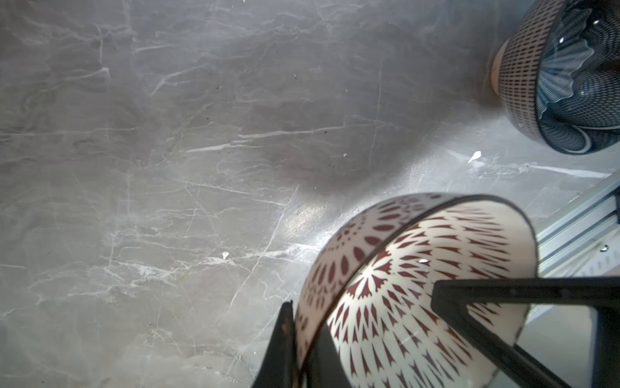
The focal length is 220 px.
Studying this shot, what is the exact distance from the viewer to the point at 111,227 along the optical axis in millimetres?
177

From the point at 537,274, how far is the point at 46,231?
31.6 cm

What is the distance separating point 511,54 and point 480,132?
7.1 cm

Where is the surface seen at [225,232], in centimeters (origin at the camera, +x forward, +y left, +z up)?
(19.3, 6.9, -3.4)

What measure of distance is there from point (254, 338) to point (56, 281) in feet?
0.606

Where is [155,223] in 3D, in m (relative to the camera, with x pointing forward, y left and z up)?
(0.181, 0.123, -0.025)

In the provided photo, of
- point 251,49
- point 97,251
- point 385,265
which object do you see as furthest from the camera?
point 97,251

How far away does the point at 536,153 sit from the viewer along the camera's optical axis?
0.212m

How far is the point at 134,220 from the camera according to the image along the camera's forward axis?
178mm

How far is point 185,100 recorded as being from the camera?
6.10 inches

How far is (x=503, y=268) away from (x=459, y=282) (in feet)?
0.068

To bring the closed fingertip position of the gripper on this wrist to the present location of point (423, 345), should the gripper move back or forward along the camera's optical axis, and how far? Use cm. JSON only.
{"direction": "forward", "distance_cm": 2.7}

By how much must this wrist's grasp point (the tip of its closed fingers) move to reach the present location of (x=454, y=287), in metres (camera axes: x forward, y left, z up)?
(0.014, -0.076, 0.005)

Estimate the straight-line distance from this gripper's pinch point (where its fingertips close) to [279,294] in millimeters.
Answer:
140

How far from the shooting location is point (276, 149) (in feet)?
0.574

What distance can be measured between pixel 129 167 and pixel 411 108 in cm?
22.6

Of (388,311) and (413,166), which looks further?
(413,166)

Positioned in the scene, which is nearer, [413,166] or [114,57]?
[114,57]

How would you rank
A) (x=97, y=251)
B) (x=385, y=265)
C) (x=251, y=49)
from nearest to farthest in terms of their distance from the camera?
(x=385, y=265) < (x=251, y=49) < (x=97, y=251)

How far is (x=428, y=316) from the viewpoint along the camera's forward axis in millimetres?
126

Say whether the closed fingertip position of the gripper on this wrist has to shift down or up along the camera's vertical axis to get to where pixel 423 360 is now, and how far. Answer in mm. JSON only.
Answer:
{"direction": "down", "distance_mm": 37}

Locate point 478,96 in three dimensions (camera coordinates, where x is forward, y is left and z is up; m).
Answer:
(0.185, -0.150, 0.075)

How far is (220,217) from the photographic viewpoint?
187mm

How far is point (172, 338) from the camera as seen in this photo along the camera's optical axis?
0.733 ft

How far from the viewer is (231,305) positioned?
220mm

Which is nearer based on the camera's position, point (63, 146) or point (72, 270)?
point (63, 146)

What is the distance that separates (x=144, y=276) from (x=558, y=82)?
0.380m
